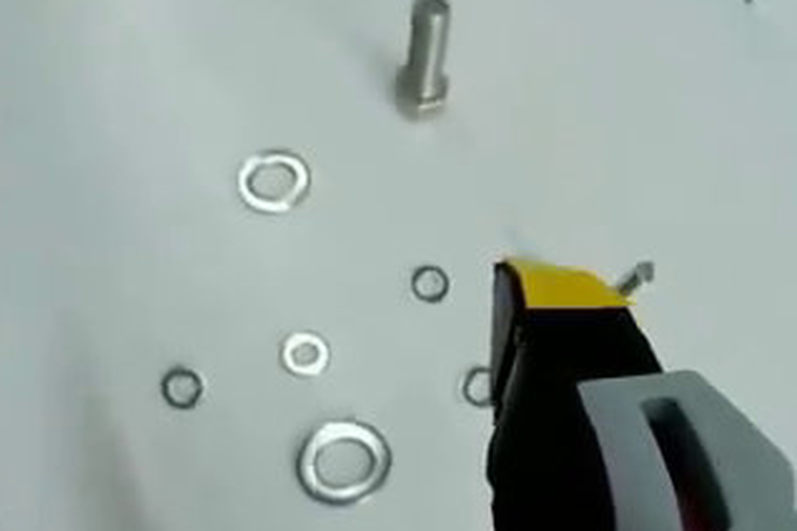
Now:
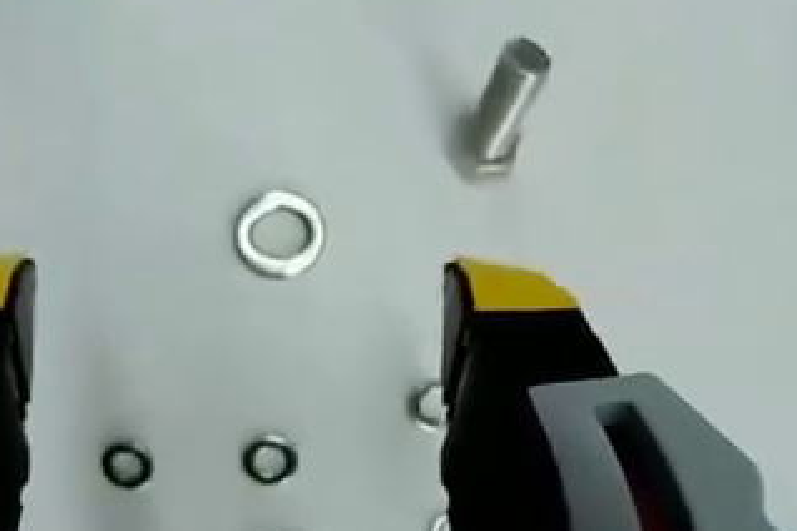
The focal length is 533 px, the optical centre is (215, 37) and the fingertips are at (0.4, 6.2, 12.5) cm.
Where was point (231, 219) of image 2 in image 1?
[231, 174]
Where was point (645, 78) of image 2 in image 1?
[554, 25]
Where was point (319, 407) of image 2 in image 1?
[336, 305]
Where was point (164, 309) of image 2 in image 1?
[190, 252]
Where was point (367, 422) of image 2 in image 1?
[380, 310]
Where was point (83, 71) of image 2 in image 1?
[95, 87]
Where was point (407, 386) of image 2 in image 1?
[407, 274]
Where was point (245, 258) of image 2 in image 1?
[246, 202]
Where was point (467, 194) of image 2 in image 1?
[414, 129]
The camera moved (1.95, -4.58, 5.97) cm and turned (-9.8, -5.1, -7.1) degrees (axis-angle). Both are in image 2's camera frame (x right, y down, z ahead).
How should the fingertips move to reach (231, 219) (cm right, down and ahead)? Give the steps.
Same point in image 1: (231, 174)
Lens distortion: small
With the camera's turn undone = (231, 174) rotated by (9.8, 5.1, 7.1) degrees = (266, 84)
Parallax in y = 84 - 219 = -135 px
Pixels from centre = 84 - 37 = 47 px
Depth = (focal length * move down - pixels from centre * move ahead) / parallax = (533 * (-4.58) - 47 * 5.97) / (-135) = (-2441.14 - 280.59) / (-135) = -2721.73 / (-135) = 20.2 cm
Right of the camera: about 0.6 cm
Down from the camera: about 7.1 cm
Offset = (right, down, depth) - fingertips = (0.6, 7.1, 20.2) - (0.4, 6.2, 12.5) = (0.2, 0.9, 7.7) cm
Between the fingers? no
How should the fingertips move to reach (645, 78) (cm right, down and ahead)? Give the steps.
Same point in image 1: (554, 25)
Lens distortion: large, but it mostly cancels out here
With the camera's turn undone = (554, 25) rotated by (9.8, 5.1, 7.1) degrees = (634, -22)
Parallax in y = -22 - 78 = -100 px
Pixels from centre = -22 - 37 = -59 px
Depth = (focal length * move down - pixels from centre * move ahead) / parallax = (533 * (-4.58) - (-59) * 5.97) / (-100) = (-2441.14 - (-352.23)) / (-100) = -2088.91 / (-100) = 20.9 cm
Right of the camera: about 22.3 cm
Down from the camera: about 2.1 cm
Offset = (right, down, depth) - fingertips = (22.3, 2.1, 20.9) - (0.4, 6.2, 12.5) = (21.9, -4.1, 8.4) cm
Between the fingers? no
